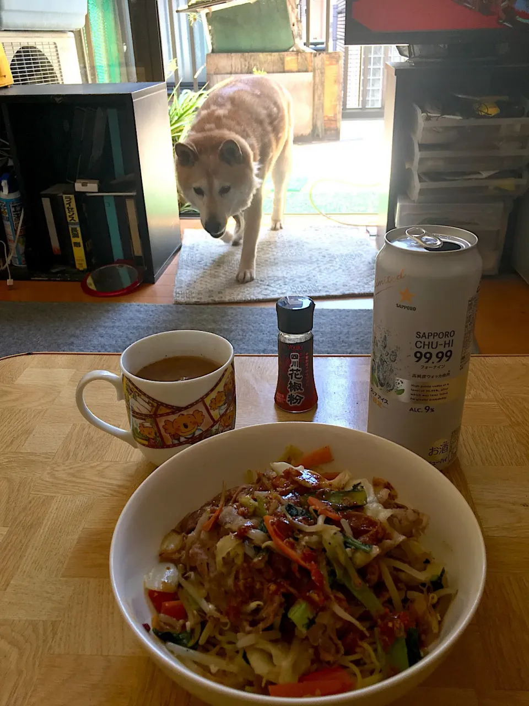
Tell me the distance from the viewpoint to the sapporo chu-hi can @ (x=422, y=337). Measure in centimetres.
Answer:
55.8 cm
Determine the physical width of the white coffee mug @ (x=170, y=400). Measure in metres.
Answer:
0.085 m
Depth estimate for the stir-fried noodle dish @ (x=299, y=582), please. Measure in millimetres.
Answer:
482 mm
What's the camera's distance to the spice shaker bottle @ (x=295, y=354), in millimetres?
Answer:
679 mm
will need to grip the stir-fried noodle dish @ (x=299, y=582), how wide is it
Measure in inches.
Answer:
7.0 in
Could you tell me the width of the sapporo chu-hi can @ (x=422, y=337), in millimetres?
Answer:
68 mm
